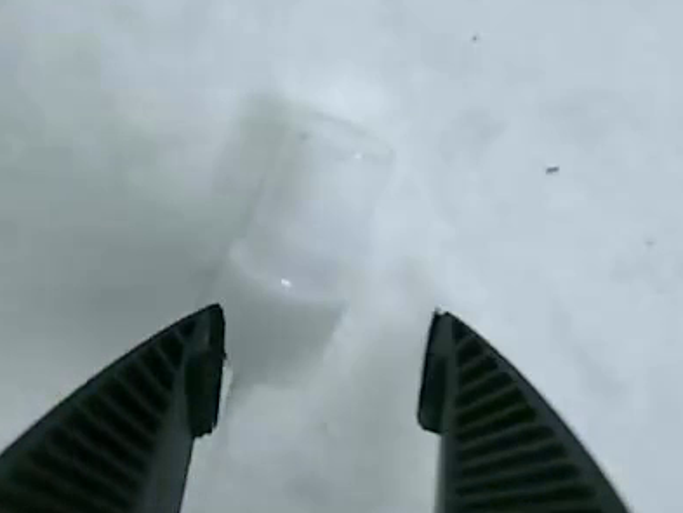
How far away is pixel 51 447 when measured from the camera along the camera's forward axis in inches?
3.84

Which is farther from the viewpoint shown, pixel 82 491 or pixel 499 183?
pixel 499 183

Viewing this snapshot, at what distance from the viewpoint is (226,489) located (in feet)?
0.530

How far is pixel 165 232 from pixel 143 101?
24mm

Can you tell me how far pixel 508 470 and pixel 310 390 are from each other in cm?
6.0

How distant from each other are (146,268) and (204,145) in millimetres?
26

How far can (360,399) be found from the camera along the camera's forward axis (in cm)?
15.4

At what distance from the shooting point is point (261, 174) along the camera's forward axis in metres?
0.137

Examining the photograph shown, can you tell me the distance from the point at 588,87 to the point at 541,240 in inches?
1.08

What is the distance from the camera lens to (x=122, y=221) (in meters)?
0.139

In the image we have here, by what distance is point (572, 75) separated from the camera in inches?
5.19

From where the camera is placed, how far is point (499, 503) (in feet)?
0.309

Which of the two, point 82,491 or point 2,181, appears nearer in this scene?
point 82,491

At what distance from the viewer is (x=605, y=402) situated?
0.156 m

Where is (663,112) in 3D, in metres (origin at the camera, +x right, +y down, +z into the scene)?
(0.053, -0.024, 0.135)

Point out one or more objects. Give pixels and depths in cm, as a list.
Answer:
- small translucent cylindrical cap (303, 230): 14.1 cm

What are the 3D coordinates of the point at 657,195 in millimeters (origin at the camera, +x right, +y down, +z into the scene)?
(54, -11, 140)
